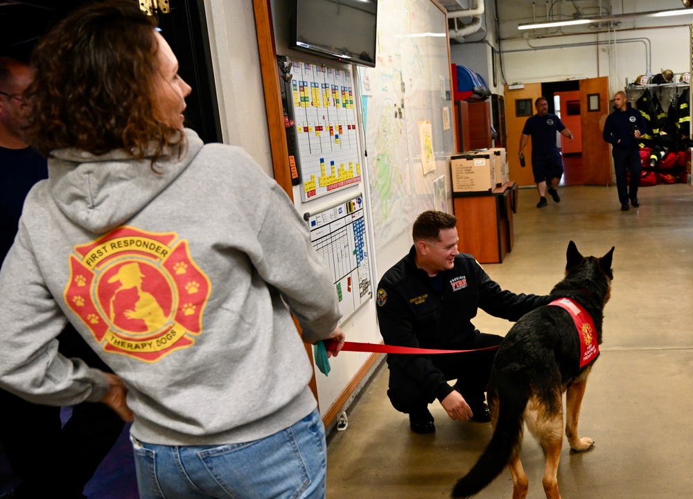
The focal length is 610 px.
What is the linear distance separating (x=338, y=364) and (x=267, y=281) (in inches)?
84.3

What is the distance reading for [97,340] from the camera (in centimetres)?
99

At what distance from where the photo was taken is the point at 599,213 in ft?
28.9

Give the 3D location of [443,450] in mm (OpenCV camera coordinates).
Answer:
(438, 914, 2748)

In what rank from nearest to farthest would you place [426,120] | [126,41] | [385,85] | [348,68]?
[126,41] < [348,68] < [385,85] < [426,120]

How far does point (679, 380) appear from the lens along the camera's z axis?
324 centimetres

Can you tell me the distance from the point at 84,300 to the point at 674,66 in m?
13.7

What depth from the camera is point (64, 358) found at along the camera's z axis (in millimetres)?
1051

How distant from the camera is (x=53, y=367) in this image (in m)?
1.02

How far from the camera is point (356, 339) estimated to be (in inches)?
133

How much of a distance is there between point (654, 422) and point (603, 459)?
0.45 metres

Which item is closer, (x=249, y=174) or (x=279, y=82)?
(x=249, y=174)

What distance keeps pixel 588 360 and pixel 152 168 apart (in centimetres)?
202

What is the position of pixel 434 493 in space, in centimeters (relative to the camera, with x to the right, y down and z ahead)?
(35, 98, 242)

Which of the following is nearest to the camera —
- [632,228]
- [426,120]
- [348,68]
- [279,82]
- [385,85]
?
[279,82]

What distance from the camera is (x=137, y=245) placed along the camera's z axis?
3.05ft

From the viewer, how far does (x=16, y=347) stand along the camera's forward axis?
97 centimetres

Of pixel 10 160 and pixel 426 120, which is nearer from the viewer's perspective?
pixel 10 160

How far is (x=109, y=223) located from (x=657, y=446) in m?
2.57

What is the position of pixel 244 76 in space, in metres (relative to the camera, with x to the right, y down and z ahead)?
(-0.40, -0.67, 2.36)

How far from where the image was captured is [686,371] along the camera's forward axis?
3.34 meters

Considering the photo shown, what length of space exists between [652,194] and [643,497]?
8.98 m

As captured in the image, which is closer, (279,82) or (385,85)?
(279,82)
